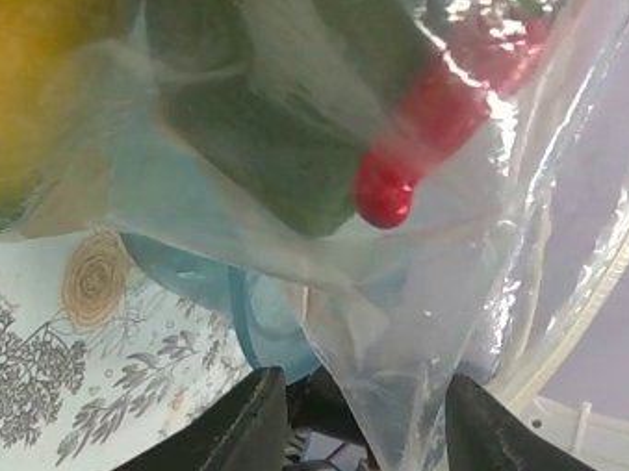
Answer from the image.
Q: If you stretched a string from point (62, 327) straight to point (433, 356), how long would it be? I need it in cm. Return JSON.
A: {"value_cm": 18.8}
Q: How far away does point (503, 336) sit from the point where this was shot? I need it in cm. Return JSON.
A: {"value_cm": 13.7}
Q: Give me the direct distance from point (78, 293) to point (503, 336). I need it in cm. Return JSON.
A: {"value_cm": 19.5}
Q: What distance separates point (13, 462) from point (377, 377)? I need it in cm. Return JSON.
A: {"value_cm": 18.6}
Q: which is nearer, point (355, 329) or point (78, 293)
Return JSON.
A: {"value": "point (355, 329)"}
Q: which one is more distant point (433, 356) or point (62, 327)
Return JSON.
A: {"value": "point (62, 327)"}
